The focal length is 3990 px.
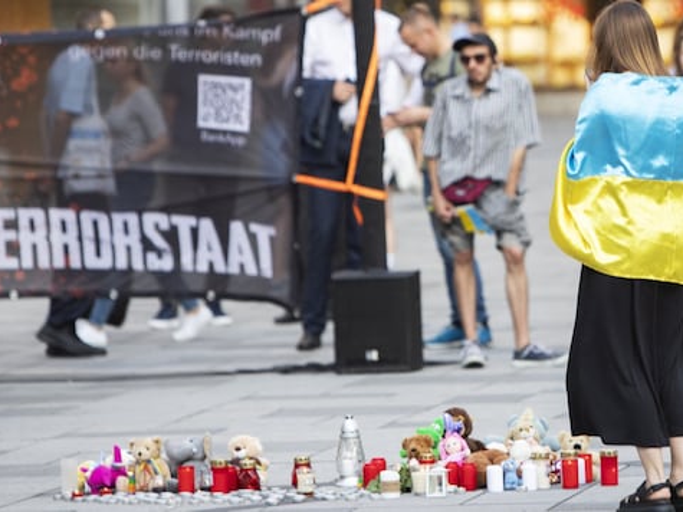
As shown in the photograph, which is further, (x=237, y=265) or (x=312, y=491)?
(x=237, y=265)

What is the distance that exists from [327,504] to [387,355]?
7.13 m

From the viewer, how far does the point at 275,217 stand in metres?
23.3

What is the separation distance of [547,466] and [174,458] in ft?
4.82

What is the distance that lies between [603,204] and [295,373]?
8582 mm

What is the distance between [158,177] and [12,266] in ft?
3.33

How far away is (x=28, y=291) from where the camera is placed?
23.5 m

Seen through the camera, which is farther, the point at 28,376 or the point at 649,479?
the point at 28,376

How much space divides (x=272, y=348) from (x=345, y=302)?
302 centimetres

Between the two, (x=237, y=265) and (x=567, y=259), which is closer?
(x=237, y=265)

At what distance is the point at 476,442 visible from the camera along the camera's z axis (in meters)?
15.3

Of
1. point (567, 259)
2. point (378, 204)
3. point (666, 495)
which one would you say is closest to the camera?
point (666, 495)

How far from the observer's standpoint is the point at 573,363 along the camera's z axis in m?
13.7

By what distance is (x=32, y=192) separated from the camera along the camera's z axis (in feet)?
77.8

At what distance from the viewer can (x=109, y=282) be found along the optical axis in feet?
77.4

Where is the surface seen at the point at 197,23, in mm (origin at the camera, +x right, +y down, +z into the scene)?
(-839, -1356, 23313)

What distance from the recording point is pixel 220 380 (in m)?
21.9

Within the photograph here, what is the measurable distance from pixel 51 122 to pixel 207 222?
1.14m

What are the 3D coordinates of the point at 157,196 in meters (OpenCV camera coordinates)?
(-1.09, -0.35, 23.65)

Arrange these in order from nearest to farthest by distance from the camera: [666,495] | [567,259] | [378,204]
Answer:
[666,495] < [378,204] < [567,259]

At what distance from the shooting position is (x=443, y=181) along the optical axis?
22.0 metres

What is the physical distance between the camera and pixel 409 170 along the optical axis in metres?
38.0

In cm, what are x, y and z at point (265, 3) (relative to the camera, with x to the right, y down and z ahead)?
(-117, -389, 6155)
